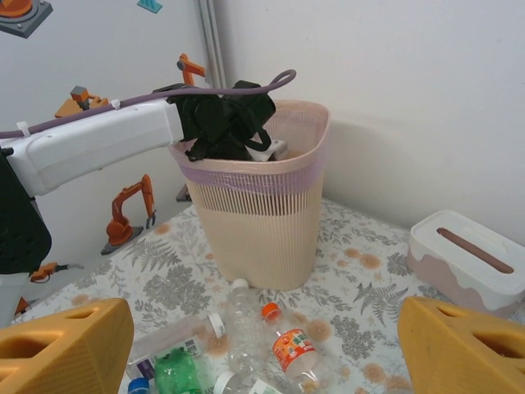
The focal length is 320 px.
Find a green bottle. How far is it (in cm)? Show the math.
Location: (175, 371)
Edges: (155, 379), (195, 369)
Size in the image = sqrt((195 - 155)^2 + (379 - 369)^2) = 41 px
True size: about 5.9 cm
Distance = focal length * true size / size in the image = 320 * 5.9 / 41 = 46.0 cm
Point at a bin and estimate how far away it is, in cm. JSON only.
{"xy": [257, 208], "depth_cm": 50.3}
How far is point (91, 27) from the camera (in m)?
0.646
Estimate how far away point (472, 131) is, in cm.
59.2
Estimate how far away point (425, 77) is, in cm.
60.0
